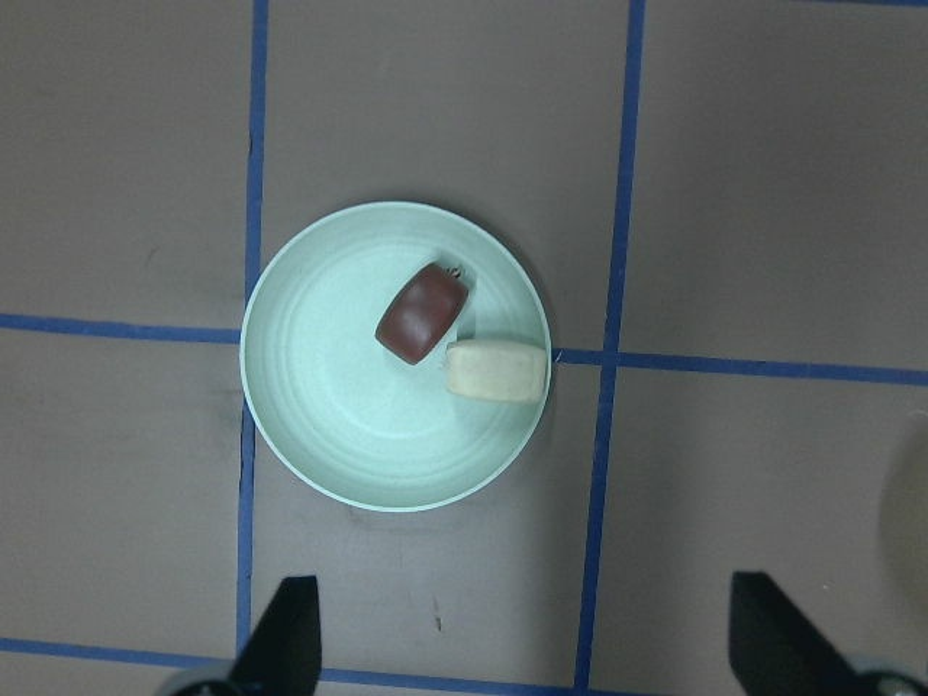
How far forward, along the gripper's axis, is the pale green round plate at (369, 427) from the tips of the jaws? Estimated 0.291m.
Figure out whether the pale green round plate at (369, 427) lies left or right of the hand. My answer: left.
